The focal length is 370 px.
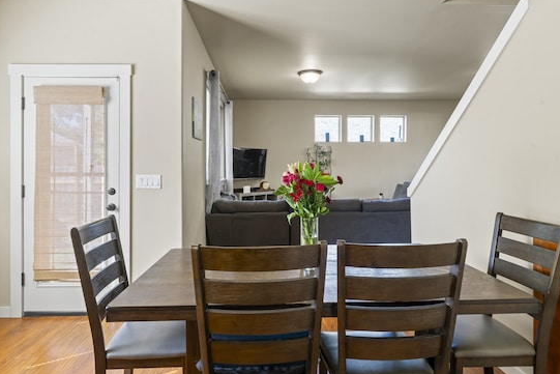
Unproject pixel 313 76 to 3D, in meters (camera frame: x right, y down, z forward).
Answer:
(0.48, -1.60, 5.38)

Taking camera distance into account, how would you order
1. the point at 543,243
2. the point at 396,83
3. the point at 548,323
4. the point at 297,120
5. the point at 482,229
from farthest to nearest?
the point at 297,120, the point at 396,83, the point at 482,229, the point at 543,243, the point at 548,323

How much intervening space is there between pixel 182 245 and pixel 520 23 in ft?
9.09

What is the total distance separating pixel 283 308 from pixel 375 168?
23.5ft

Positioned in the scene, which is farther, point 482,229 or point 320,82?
point 320,82

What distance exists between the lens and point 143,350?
1.54m

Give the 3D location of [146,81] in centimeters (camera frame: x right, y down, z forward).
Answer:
(-111, -88, 307)

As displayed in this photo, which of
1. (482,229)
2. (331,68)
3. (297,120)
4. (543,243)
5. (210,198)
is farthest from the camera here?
(297,120)

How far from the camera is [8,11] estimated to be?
2980 millimetres

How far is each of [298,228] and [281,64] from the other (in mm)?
2267

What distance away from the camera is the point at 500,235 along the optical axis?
1901 millimetres

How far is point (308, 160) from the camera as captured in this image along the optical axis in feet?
26.0

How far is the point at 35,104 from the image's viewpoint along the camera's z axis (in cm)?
301

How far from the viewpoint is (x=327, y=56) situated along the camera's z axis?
15.6 ft

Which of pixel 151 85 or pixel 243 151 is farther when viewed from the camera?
pixel 243 151

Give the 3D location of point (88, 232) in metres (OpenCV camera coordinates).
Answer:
(-0.84, 0.20, 1.63)

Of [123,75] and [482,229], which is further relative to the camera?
[123,75]

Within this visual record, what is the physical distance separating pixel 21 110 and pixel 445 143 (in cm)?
336

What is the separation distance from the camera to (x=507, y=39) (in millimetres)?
2115

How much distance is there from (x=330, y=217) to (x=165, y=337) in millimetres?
3372

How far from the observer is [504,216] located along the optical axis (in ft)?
6.23

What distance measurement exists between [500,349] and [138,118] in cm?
285

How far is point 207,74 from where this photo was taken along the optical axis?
4.41 metres
